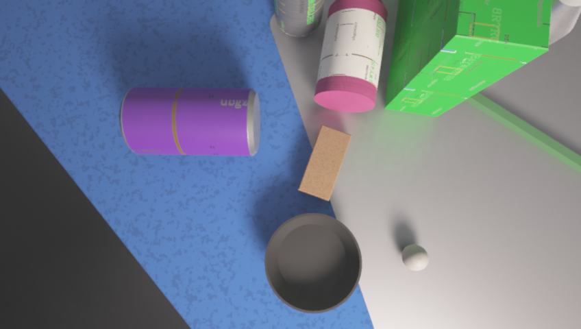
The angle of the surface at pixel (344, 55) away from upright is 73°.
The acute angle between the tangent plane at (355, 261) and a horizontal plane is 65°.
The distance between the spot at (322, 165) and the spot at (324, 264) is 10.0 cm.
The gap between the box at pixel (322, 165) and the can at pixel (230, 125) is 5.2 cm.
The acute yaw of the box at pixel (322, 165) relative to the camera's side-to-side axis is 70°.
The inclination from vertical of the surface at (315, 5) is 0°.
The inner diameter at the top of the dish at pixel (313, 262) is 8.9 cm.
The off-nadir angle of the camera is 7°.
